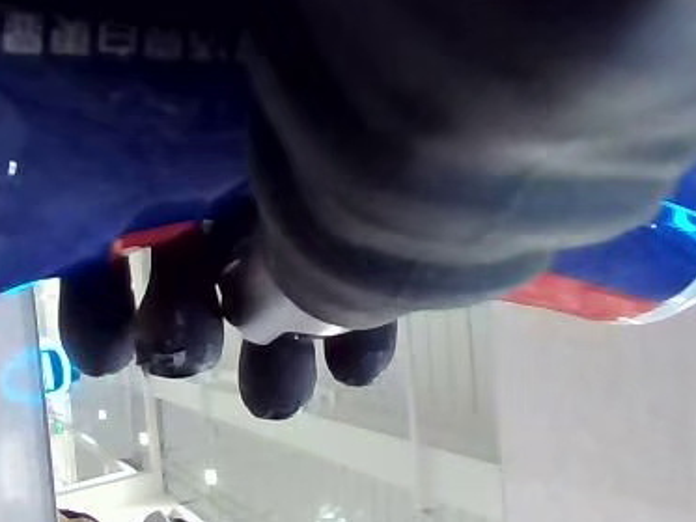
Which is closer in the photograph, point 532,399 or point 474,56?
point 474,56

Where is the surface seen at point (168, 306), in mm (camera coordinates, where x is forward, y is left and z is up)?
(115, 38, -10)

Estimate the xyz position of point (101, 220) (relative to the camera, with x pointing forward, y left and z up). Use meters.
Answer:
(0.092, 0.043, 0.007)

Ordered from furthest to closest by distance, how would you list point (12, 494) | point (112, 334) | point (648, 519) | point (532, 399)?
point (648, 519) → point (532, 399) → point (12, 494) → point (112, 334)

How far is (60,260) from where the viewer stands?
0.310 feet

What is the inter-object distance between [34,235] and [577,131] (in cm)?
8.1

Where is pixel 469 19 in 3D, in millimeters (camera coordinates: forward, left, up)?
(50, -10, 20)

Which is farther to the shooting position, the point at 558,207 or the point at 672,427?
the point at 672,427

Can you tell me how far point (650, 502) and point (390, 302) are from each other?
117.0 cm

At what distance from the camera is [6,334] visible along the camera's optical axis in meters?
0.390

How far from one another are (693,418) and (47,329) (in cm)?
115.1

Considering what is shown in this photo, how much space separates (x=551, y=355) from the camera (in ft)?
2.967

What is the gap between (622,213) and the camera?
0.233ft

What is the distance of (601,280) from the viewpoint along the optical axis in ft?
0.446

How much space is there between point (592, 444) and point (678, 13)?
103.0 centimetres

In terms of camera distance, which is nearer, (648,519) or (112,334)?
(112,334)

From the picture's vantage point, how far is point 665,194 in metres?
0.075

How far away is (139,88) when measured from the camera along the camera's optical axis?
80 mm

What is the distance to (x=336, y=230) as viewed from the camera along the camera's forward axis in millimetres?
71

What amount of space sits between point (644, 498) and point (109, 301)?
1.147 m

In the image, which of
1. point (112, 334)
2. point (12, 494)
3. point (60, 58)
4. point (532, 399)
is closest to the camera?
point (60, 58)

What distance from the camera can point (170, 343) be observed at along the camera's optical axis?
116 mm
